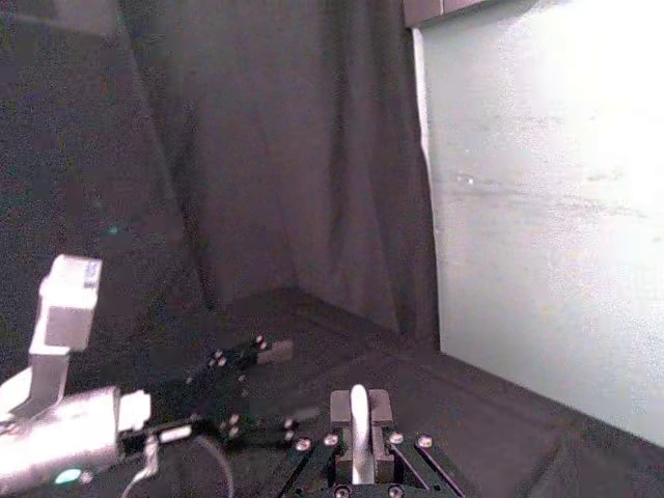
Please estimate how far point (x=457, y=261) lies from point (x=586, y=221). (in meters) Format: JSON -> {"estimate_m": 0.275}
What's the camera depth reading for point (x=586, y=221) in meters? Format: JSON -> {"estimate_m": 0.654}
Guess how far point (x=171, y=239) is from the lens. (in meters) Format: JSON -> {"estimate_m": 0.733}
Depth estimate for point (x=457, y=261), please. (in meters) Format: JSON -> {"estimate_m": 0.878}
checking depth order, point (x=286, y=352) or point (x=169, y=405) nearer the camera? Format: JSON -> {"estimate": "point (x=169, y=405)"}
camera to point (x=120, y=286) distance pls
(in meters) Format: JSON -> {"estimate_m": 0.702}
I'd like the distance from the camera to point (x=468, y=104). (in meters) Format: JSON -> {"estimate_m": 0.755}
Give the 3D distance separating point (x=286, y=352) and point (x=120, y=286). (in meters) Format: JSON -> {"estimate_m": 0.442}
